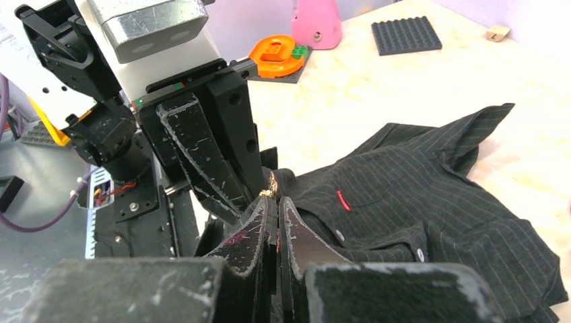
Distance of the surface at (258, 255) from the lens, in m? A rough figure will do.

0.08 meters

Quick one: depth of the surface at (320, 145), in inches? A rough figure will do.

20 inches

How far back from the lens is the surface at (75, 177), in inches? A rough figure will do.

21 inches

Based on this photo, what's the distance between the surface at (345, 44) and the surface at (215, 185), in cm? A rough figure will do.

61 centimeters

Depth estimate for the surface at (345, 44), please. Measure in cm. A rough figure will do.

68 centimeters

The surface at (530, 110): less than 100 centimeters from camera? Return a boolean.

true

